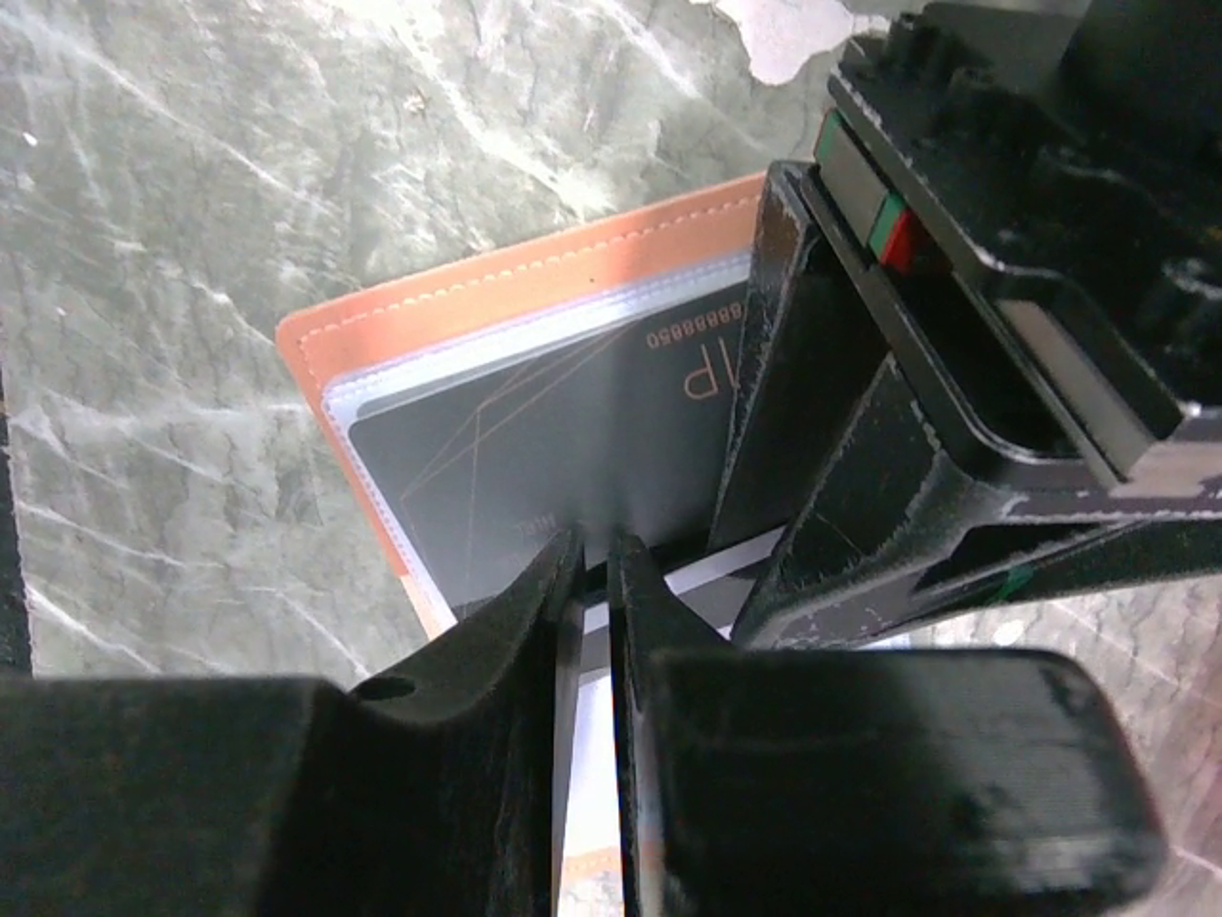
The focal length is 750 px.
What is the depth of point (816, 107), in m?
0.132
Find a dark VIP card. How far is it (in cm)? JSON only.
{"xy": [596, 434], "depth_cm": 14.2}
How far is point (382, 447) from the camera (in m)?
0.138
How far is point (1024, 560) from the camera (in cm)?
10.2
